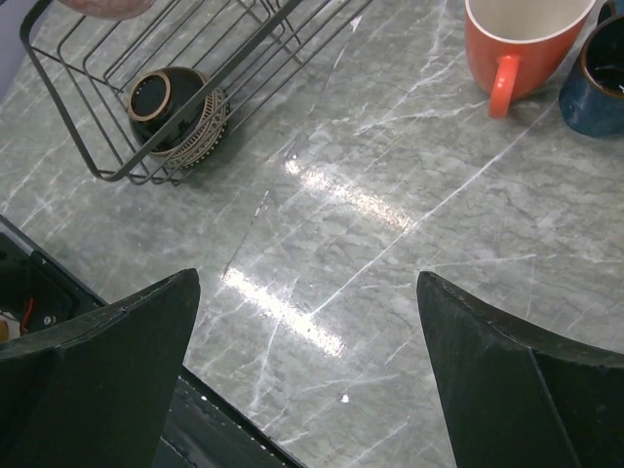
Looking at this photo, what's the depth of point column 194, row 243 in inches? Use a full sentence. Seen from the camera, point column 194, row 243 lies at a depth of 17.1 inches.
How much depth separates point column 537, row 418 from point column 424, row 204 in inches? Use a full sentence. Measured from the camera, point column 424, row 204 sits behind point column 537, row 418 by 11.4 inches.
distance camera point column 234, row 198
Use inches. Use a full sentence. From the look of it, point column 234, row 198 is 16.7 inches from the camera.
Looking at this photo, what's the depth of point column 279, row 398 in inches? Use a full sentence. Relative to the camera, point column 279, row 398 sits at a depth of 14.6 inches.
Would you say point column 359, row 109 sits under 30 inches away from the camera? Write 1 for yes and 0 for no. 1
Estimate the real-world distance between point column 359, row 109 and point column 234, row 198. Use inches. Use a full sentence. The actual distance between point column 359, row 109 and point column 234, row 198 is close to 6.5 inches.
I want to know how far point column 537, row 418 is from point column 279, row 398. Use inches. Use a full sentence. The direct distance between point column 537, row 418 and point column 279, row 398 works out to 13.3 inches.
